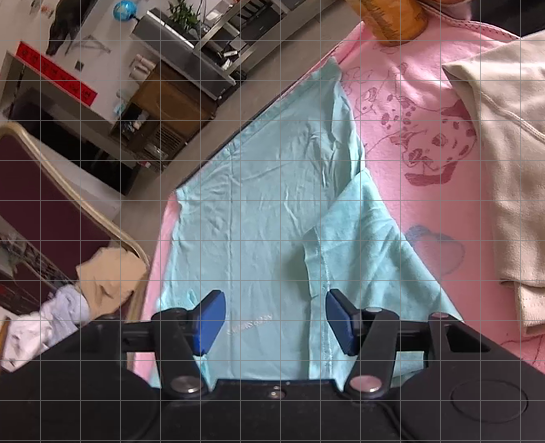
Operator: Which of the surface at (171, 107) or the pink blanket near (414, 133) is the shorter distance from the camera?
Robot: The pink blanket near (414, 133).
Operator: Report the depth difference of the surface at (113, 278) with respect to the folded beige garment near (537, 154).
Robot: ~39.3 cm.
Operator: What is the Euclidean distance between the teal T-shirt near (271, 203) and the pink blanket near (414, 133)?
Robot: ~19.0 cm.
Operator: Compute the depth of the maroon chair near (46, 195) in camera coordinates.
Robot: ~57.6 cm.
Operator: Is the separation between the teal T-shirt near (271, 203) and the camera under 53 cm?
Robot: Yes.
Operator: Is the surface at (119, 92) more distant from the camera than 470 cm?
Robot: No.
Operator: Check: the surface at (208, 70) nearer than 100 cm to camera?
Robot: No.
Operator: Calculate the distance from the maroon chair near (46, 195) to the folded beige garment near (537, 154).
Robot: ~83.0 cm.
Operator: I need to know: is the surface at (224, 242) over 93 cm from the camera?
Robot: No.
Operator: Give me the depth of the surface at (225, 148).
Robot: ~57.6 cm.
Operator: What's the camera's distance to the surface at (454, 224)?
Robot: ~19.7 cm.
